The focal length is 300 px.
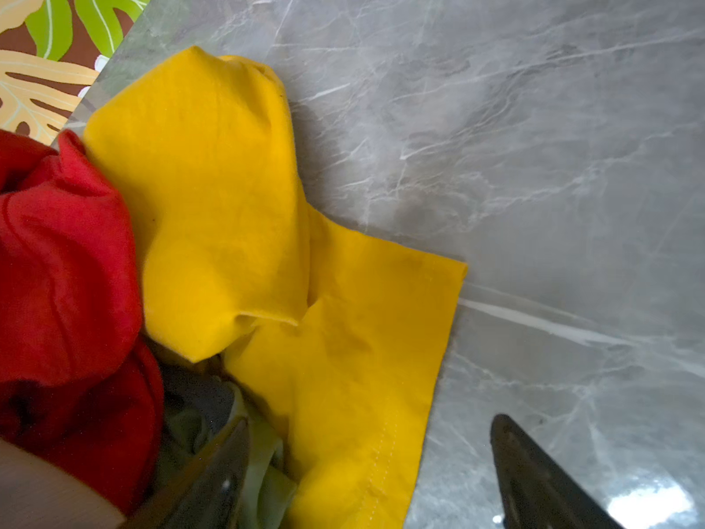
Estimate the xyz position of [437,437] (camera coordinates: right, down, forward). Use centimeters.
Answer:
(4.1, 7.7, 14.0)

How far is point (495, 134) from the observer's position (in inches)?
5.75

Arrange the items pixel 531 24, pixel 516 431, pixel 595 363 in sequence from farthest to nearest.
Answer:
pixel 531 24, pixel 595 363, pixel 516 431

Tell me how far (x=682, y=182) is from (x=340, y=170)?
0.159 m

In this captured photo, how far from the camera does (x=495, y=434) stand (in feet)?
0.291

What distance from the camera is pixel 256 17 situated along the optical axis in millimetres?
248

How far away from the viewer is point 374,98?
0.600ft

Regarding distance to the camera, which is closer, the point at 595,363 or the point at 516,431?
the point at 516,431

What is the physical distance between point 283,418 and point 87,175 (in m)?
0.144

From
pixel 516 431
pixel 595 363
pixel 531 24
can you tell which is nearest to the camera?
pixel 516 431

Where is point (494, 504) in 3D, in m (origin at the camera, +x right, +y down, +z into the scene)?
(0.062, 0.097, 0.126)

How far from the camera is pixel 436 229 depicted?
0.154m

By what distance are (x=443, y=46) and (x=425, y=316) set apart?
0.467ft

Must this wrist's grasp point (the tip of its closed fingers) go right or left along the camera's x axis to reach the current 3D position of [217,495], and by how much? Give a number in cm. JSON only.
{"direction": "left", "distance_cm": 4.2}

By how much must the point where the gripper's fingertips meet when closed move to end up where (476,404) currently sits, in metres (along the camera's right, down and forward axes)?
(0.054, 0.010, 0.040)

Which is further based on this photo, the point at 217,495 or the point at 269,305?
the point at 269,305

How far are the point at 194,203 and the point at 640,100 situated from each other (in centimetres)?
20.5

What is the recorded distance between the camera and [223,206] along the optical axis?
0.148 metres

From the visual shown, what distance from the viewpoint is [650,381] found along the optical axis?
0.352 feet

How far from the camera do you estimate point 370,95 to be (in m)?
0.184

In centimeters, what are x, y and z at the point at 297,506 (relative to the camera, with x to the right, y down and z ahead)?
(-3.0, 12.2, 16.2)

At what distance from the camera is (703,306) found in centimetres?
10.3

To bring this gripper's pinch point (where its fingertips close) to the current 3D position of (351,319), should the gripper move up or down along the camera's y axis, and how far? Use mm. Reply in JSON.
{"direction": "up", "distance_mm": 22}

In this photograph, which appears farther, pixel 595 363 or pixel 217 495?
pixel 595 363

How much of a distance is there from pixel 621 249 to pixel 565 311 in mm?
32

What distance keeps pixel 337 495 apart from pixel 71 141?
0.203 m

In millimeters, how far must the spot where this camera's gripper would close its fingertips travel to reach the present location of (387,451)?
64
